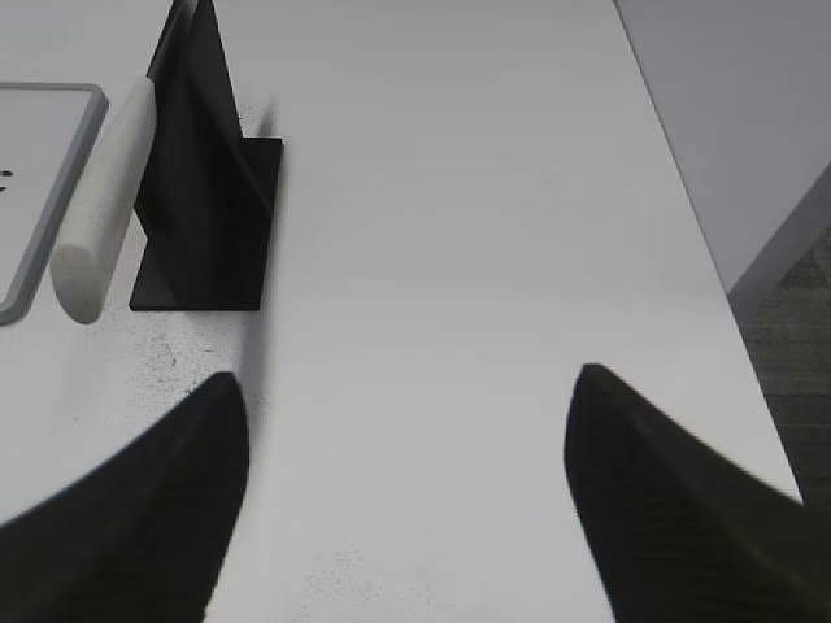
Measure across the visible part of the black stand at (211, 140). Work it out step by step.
Actual size ~ 17.5 cm
Edges: (195, 310), (221, 44)
Size in the image = sqrt((221 - 195)**2 + (310 - 44)**2) = 267 px
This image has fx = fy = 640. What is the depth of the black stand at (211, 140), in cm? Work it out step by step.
Depth = focal length * actual size / size in the image = 640 * 17.5 / 267 = 41.9 cm
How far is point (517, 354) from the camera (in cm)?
38.8
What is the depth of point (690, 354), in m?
0.39
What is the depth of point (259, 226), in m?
0.43
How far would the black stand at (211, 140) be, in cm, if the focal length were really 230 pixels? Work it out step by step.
Depth = focal length * actual size / size in the image = 230 * 17.5 / 267 = 15.1 cm
